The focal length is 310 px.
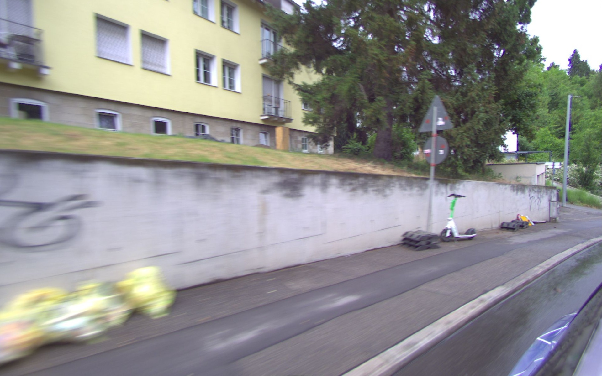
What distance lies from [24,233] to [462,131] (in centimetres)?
940

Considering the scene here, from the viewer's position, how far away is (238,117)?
1547cm

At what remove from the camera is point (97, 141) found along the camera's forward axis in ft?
16.2

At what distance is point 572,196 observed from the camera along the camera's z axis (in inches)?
945

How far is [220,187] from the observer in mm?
4106

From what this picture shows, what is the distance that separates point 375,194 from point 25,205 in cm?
535

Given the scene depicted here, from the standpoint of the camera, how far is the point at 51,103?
9533 millimetres

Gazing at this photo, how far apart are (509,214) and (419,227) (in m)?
5.86

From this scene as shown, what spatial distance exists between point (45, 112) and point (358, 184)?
9.75 meters

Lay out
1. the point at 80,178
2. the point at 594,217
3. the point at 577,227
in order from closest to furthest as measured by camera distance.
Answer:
the point at 80,178
the point at 577,227
the point at 594,217

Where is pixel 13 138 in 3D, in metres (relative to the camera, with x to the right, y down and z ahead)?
(-3.88, -0.60, 4.26)

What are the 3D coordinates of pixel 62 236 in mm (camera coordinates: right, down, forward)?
(-2268, 480, 3006)

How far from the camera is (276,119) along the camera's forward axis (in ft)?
58.3

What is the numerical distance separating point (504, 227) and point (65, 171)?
11.6 m

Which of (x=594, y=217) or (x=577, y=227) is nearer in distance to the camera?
(x=577, y=227)

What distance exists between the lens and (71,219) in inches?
121

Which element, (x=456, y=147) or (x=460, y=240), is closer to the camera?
(x=460, y=240)

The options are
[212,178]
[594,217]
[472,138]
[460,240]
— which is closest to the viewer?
[212,178]

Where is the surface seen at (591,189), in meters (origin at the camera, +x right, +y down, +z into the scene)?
(26.67, 0.42, 28.19)

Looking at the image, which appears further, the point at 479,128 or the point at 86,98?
the point at 86,98

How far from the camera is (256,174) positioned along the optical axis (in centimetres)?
444

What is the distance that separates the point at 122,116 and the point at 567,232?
1546 centimetres

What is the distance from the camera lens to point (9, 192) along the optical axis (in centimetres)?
275
